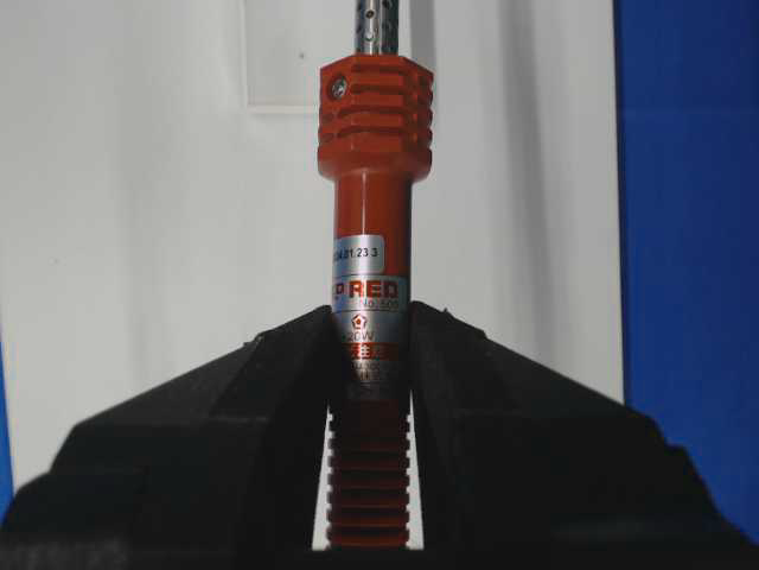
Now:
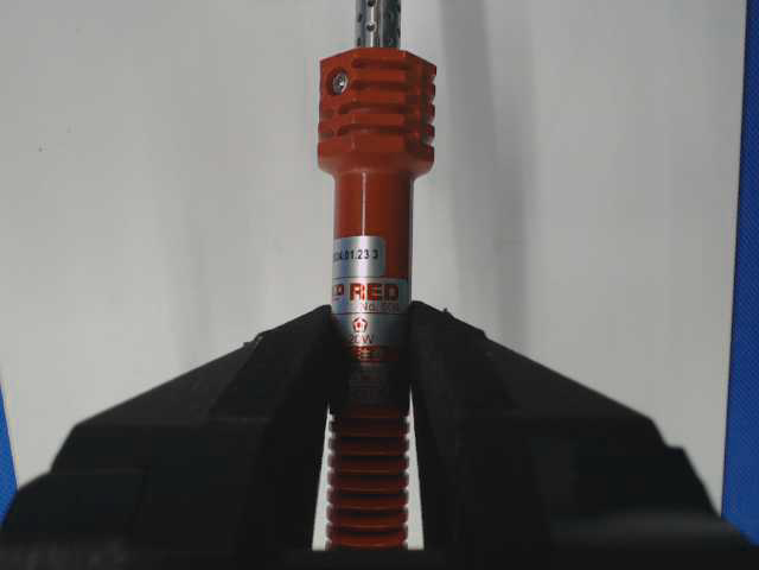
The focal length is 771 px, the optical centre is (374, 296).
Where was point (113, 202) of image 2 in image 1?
[116, 304]
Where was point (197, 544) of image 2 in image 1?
on the gripper
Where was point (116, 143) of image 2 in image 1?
[121, 257]
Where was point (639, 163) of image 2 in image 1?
[544, 274]
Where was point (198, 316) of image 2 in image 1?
hidden
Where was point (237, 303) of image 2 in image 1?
hidden
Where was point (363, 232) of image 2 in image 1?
moved
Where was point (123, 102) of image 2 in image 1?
[129, 225]
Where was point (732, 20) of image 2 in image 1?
[612, 164]
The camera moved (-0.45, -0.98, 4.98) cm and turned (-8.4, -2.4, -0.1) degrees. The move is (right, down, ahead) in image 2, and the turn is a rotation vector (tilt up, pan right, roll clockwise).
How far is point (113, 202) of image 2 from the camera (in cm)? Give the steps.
Match in image 1: (116, 304)
Lens distortion: small
Corrected for the turn = (116, 304) rotated by (8.4, 2.4, 0.1) degrees = (149, 191)
Shift in x = 149 - 113 = 36 px
Pixels from centre = 149 - 374 = -225 px
Depth = (focal length · move right - pixels from centre · move ahead) / shift = (771 · (-0.45) - (-225) · 4.98) / 36 = (-346.95 - (-1120.5)) / 36 = 773.55 / 36 = 21.5 cm
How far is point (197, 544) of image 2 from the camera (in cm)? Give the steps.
Match in image 1: it moves with the camera, so can't triangulate
Estimated depth ≈ 6.7 cm
